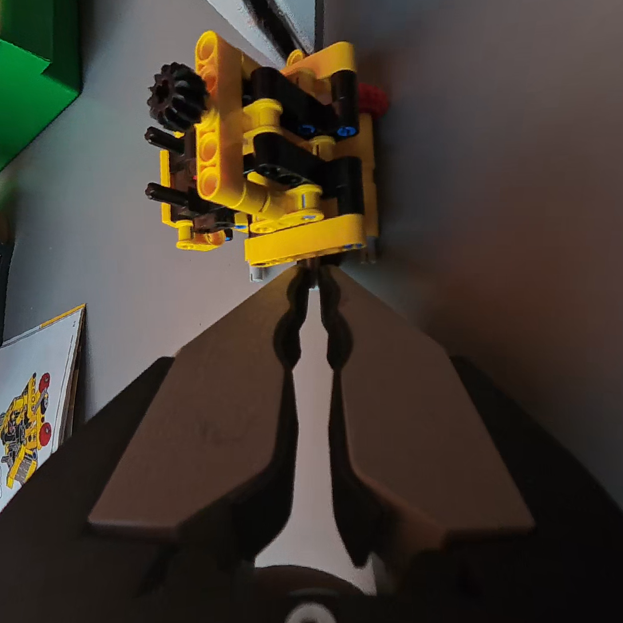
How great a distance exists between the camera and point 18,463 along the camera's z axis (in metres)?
0.24

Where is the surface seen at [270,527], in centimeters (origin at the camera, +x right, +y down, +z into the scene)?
(-0.7, 3.5, 7.6)

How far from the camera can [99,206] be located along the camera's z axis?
258 mm

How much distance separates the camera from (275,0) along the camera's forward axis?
0.463 feet

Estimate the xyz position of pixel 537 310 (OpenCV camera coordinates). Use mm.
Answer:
(59, 0, 120)

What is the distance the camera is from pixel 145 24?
25.6cm

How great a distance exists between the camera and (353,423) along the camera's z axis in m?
0.08

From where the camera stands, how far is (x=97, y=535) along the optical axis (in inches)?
2.51

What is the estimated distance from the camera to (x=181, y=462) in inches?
2.89

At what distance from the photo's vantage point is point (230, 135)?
0.11 metres

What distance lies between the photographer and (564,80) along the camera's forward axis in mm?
124

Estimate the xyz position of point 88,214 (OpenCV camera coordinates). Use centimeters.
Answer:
(-12.7, -5.6, 26.5)
